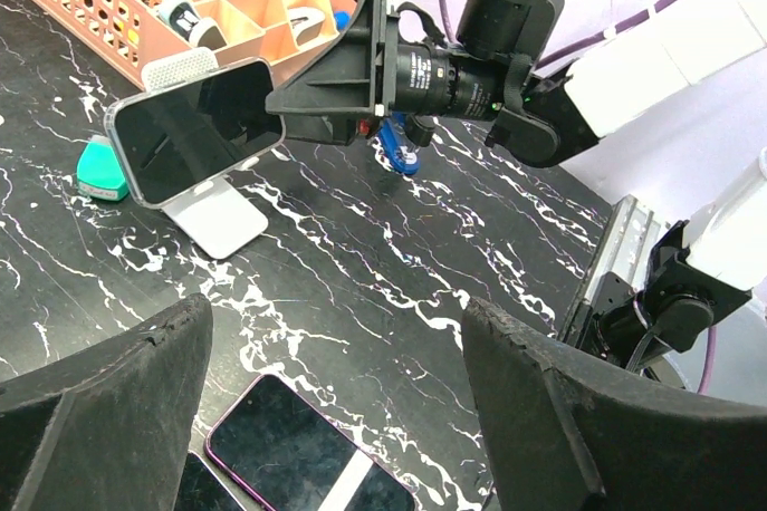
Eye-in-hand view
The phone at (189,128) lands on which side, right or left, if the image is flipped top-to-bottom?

left

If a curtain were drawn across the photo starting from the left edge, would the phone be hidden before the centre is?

yes

